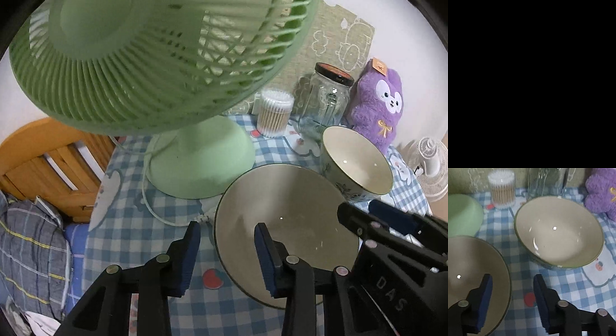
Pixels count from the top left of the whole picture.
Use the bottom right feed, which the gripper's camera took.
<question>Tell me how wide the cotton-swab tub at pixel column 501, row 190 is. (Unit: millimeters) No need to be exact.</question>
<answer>50 millimetres</answer>
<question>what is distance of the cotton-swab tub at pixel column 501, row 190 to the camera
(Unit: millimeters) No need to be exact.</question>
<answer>245 millimetres</answer>
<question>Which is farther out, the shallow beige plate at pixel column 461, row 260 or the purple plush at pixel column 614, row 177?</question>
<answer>The purple plush</answer>
